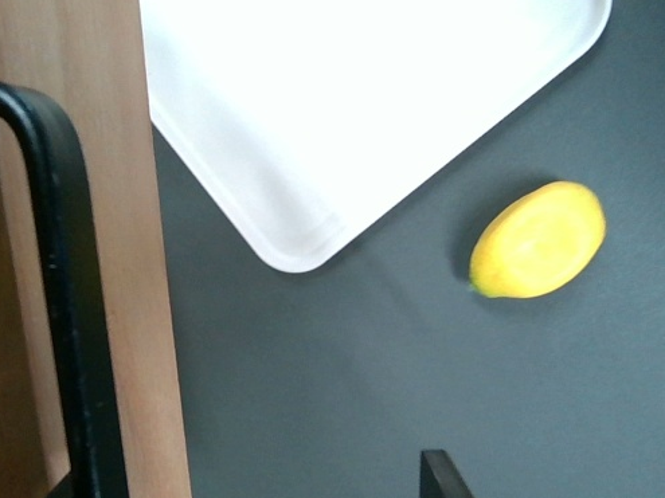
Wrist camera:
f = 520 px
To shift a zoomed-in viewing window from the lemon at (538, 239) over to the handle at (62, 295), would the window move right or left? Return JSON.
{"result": "left"}

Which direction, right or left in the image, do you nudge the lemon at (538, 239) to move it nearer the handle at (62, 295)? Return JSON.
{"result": "left"}

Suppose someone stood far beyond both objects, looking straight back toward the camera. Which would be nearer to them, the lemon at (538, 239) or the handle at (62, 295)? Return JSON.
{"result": "the lemon"}

